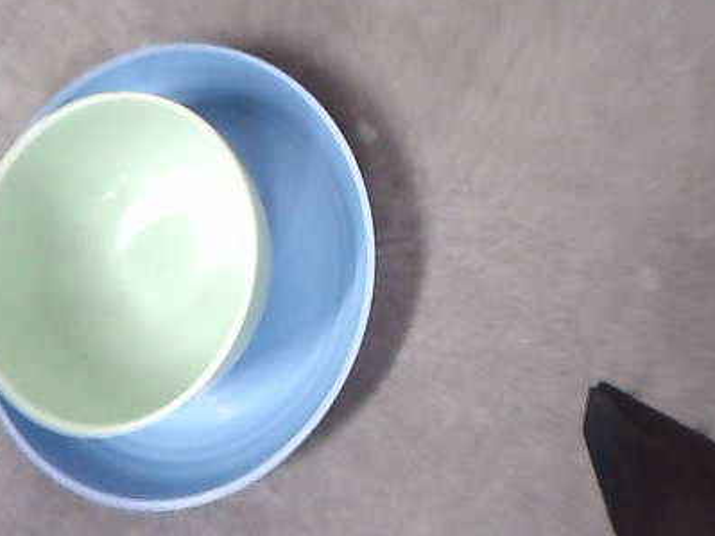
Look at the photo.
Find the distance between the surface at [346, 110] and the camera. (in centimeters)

Approximately 34.9 centimeters.

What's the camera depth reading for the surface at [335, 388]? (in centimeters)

Approximately 30.8 centimeters.

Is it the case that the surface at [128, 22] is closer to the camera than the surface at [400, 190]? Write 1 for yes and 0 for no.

0

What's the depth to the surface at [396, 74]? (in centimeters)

Approximately 34.4 centimeters.

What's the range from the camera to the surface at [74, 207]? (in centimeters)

Approximately 35.5 centimeters.

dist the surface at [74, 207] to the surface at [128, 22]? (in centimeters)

Approximately 10.4 centimeters.

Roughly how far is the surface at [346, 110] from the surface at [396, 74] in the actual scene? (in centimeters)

Approximately 2.6 centimeters.

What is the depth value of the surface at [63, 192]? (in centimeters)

Approximately 35.0 centimeters.

